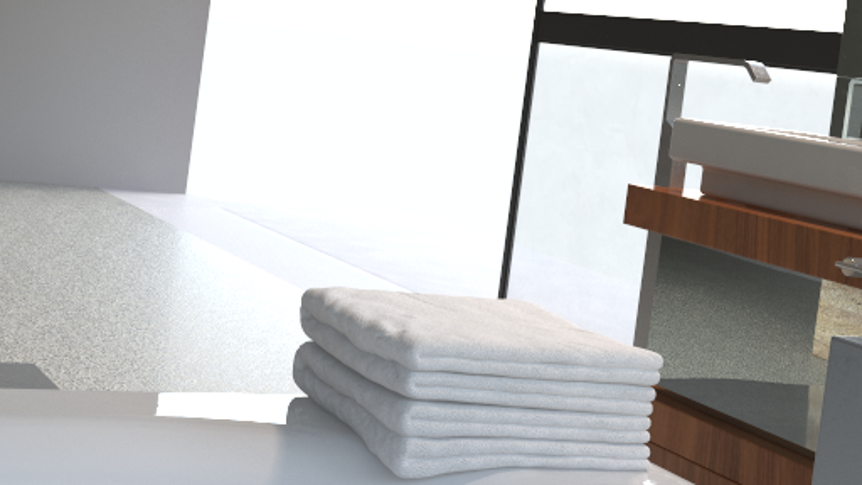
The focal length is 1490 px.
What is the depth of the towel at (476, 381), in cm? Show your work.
Edges: (294, 370), (655, 395)
Real span ≈ 41.4 cm
Apparent span = √((655 - 294)² + (395 - 370)²) = 362 px
Distance = focal length · real span / apparent span = 1490 · 41.4 / 362 = 170.4 cm
